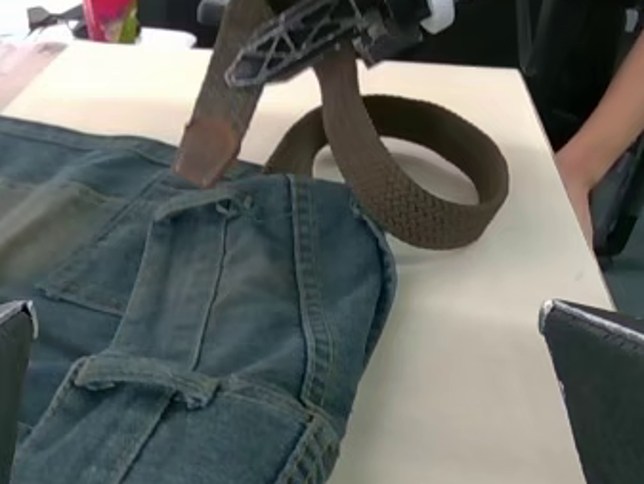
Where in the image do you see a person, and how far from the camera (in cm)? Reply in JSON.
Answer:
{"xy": [631, 69], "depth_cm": 92.4}

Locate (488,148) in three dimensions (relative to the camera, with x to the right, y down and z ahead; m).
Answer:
(0.095, -0.054, 0.452)

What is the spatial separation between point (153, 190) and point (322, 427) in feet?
0.709

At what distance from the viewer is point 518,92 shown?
0.581m

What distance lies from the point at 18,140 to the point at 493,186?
30.7 centimetres

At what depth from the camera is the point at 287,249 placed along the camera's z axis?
0.362 meters

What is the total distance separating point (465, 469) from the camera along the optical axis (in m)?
0.272

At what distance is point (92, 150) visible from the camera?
1.578ft

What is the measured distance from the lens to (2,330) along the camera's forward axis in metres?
0.086

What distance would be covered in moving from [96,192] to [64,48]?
0.296 m

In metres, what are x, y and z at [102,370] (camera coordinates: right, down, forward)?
(-0.082, 0.048, 0.271)

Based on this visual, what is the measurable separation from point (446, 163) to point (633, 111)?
1.750 feet

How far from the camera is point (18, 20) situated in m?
1.062

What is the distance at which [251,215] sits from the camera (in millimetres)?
380

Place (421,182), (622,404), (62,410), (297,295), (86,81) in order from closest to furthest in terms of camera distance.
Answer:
(622,404) < (62,410) < (297,295) < (421,182) < (86,81)

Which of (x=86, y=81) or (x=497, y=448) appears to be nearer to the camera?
(x=497, y=448)

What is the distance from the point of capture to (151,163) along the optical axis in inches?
18.15

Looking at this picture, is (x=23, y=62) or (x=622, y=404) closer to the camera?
(x=622, y=404)
